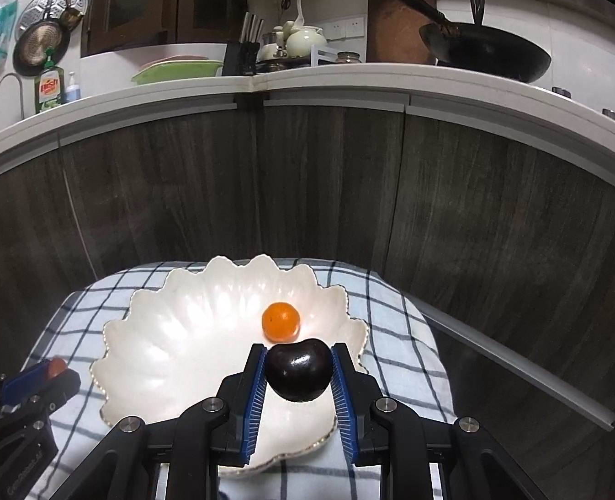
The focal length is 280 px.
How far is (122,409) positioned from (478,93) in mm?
525

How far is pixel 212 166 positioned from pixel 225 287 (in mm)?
354

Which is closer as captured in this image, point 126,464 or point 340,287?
point 126,464

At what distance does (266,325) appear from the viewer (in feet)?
1.024

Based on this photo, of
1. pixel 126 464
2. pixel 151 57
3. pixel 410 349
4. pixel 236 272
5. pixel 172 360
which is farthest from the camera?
pixel 151 57

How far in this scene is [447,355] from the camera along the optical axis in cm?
45.4

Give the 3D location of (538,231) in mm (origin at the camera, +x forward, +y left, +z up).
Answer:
(286, -311, 34)

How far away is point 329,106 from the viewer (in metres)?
0.467

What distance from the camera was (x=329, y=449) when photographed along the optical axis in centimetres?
21.0

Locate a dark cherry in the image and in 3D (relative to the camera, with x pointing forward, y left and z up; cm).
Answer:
[300,370], at (10.3, 0.2, -4.7)

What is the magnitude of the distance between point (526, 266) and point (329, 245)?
0.389m

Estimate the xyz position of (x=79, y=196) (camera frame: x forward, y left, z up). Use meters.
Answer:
(0.396, 0.425, 0.114)

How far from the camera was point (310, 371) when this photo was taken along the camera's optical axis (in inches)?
4.06

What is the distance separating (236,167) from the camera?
647 millimetres

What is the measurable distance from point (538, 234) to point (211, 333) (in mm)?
457

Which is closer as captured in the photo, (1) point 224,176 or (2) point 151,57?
(1) point 224,176

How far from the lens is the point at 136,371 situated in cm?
25.0

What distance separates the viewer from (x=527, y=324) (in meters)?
0.328
